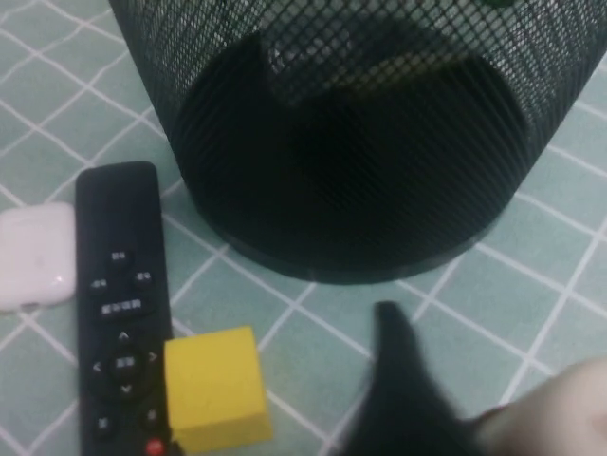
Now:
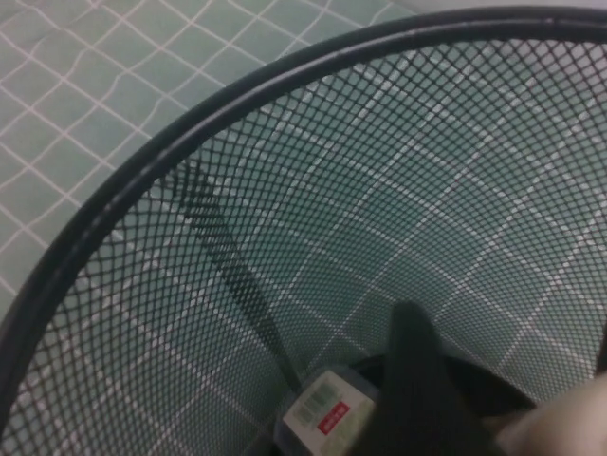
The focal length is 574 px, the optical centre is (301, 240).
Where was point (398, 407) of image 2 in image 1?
on the gripper
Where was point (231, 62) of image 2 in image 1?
out of view
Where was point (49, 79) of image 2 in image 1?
out of view
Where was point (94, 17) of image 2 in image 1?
out of view
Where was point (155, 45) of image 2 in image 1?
out of view
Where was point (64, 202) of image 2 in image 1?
out of view
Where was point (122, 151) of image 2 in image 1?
out of view
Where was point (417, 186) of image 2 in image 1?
out of view
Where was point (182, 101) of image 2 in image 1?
out of view
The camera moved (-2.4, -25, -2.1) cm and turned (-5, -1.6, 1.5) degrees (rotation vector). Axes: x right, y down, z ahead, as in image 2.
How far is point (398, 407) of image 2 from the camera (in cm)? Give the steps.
In image 1: it moves with the camera, so can't triangulate
Estimated depth ~ 8.2 cm
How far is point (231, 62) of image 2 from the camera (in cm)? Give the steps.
In image 1: out of view, so can't triangulate
Estimated depth ~ 54.0 cm
